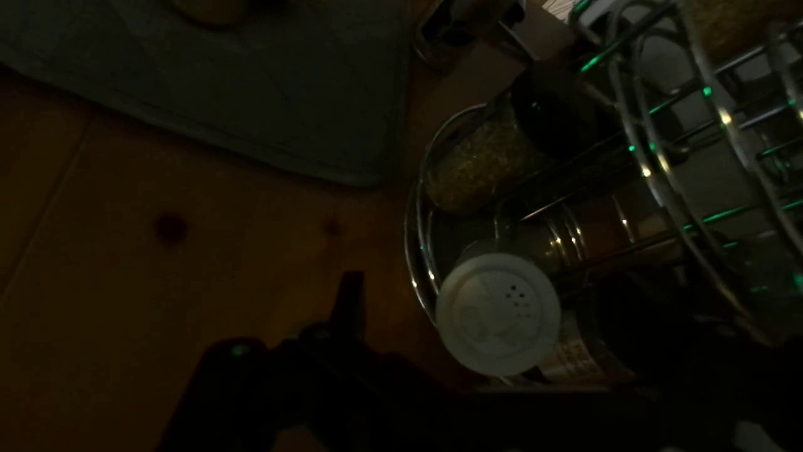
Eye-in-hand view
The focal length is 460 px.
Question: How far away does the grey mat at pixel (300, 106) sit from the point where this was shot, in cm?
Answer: 25.2 cm.

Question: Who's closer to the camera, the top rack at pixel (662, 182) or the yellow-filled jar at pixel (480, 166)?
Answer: The top rack.

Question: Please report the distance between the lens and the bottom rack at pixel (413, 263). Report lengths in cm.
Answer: 23.8 cm.

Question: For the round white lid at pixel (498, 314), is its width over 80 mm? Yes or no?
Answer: No.

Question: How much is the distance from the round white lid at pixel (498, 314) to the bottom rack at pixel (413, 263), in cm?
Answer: 7.3 cm.

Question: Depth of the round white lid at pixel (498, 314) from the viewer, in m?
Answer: 0.174 m.

